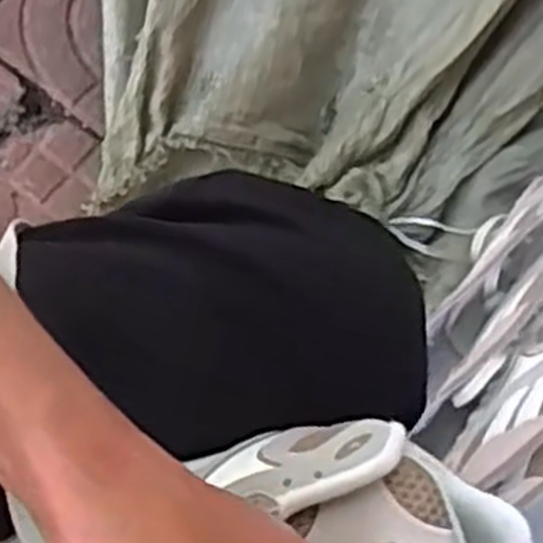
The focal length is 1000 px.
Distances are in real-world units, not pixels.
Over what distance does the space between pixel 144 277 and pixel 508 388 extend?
0.344 m

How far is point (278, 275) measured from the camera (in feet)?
1.237

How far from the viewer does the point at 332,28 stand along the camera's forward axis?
826 millimetres

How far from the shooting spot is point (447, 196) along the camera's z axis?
2.625 ft

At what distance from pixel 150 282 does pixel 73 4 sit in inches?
23.47

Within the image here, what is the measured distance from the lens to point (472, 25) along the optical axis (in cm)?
79.7

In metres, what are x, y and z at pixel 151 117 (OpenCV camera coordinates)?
(-0.094, -0.119, 0.777)

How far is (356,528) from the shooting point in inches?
13.08

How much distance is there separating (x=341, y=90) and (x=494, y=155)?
13.7 centimetres

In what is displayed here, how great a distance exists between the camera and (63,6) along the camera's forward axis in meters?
0.904

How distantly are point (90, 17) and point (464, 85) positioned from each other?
33.8 centimetres

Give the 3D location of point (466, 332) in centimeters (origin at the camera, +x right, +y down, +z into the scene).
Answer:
(14.3, 4.5, 75.2)

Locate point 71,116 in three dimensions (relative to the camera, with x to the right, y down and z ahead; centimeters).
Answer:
(-17.7, -13.7, 87.8)

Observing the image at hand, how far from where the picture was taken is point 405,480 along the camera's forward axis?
34.3 cm

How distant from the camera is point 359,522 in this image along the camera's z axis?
0.333 m

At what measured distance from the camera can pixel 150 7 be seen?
2.502 feet

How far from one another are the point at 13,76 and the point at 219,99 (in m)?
0.215
